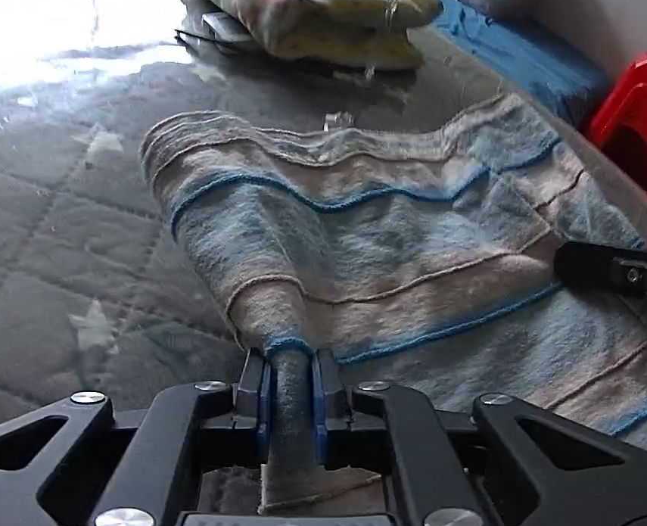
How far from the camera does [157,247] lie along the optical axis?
0.243m

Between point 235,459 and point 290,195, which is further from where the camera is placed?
point 290,195

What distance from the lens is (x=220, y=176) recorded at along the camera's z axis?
6.96 inches

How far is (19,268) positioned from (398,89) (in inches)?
11.42

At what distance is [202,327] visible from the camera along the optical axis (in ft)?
0.727

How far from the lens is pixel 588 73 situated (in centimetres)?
143.6

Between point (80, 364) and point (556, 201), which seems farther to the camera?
point (556, 201)

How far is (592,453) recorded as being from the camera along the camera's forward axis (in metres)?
0.080

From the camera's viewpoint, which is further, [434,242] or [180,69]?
[180,69]

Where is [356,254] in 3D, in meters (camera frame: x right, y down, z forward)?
(0.011, -0.003, 0.193)

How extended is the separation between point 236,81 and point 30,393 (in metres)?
0.244

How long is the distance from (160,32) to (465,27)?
3.942 ft

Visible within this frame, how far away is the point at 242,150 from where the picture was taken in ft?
0.630

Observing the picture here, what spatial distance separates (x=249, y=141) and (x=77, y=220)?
0.099 metres

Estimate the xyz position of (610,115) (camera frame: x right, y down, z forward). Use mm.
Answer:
(721, -355, 1240)

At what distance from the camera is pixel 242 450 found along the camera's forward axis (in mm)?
98

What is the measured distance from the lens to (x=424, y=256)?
0.201 m

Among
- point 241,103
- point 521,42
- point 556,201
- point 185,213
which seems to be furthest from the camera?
point 521,42

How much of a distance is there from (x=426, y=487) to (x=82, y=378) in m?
0.158

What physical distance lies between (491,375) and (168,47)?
310 millimetres

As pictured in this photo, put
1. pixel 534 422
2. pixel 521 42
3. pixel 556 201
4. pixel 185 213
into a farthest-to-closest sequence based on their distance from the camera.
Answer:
pixel 521 42 > pixel 556 201 > pixel 185 213 > pixel 534 422

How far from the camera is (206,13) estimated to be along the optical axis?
1.347ft

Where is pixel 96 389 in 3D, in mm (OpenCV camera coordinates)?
(-82, 47, 191)
